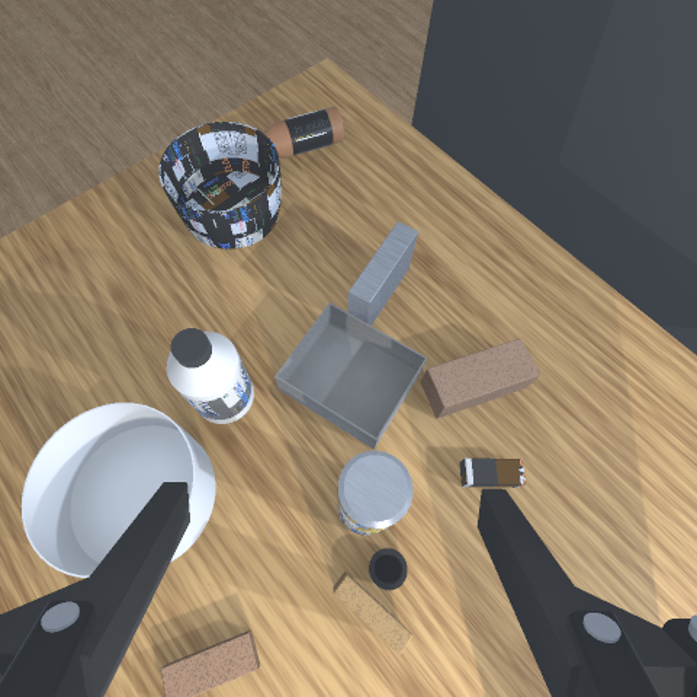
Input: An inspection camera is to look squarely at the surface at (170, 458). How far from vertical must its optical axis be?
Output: About 0°
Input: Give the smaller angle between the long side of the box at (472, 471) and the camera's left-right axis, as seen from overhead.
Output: About 0°
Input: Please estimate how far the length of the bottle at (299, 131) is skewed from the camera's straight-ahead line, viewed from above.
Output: About 65°
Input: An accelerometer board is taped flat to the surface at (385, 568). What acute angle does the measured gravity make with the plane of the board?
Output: About 89°
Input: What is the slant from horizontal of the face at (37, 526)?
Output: About 90°
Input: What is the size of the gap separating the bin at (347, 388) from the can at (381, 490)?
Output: About 1 inch
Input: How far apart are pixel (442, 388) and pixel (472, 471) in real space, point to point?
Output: About 3 inches
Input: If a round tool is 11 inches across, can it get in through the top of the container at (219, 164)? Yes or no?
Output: No
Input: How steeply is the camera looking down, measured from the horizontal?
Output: About 66°
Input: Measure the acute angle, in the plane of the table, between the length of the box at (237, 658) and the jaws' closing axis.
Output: About 21°
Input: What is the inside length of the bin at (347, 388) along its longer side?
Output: About 4 inches
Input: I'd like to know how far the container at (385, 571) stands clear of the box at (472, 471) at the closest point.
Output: About 3 inches
